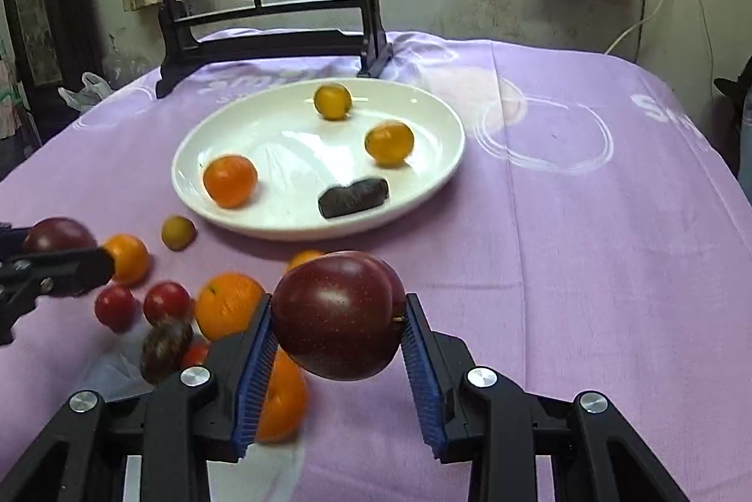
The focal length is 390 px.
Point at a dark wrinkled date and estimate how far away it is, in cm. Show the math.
Position in the image: (343, 200)
Opposite edges: (319, 206), (388, 188)
Span in pixels = sqrt((388 - 319)**2 + (206 - 188)**2) = 71 px
Physical span ~ 4.9 cm
Distance = focal length * physical span / span in pixels = 390 * 4.9 / 71 = 26.9 cm
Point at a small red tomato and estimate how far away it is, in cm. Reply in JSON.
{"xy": [117, 307], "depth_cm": 21.8}
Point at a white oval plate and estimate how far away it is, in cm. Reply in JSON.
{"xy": [301, 155], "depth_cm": 35.5}
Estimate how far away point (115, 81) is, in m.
1.382
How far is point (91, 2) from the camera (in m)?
1.239
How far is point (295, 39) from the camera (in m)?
0.525
